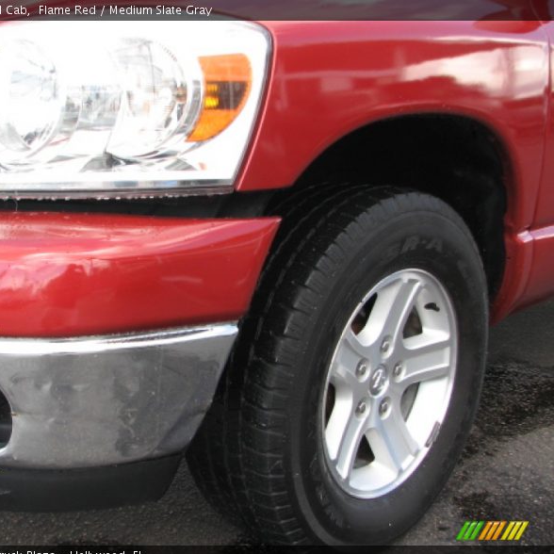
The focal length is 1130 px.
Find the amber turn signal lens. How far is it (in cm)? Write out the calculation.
Pixel: (221, 93)
Opposite edges: (203, 140), (236, 54)
Size in the image = √((236 - 203)² + (140 - 54)²) = 92 px
Physical size ≈ 15.3 cm
Distance = focal length × physical size / size in the image = 1130 × 15.3 / 92 = 187.9 cm
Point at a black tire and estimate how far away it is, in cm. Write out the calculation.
Pixel: (301, 350)
Opposite edges: (268, 542), (403, 191)
Size in the image = √((403 - 268)² + (542 - 191)²) = 376 px
Physical size ≈ 70.5 cm
Distance = focal length × physical size / size in the image = 1130 × 70.5 / 376 = 211.9 cm
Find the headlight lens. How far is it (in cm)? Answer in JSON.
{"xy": [95, 105], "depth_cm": 188.9}
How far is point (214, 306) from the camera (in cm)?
189.3
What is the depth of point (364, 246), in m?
2.10
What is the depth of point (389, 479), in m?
2.39
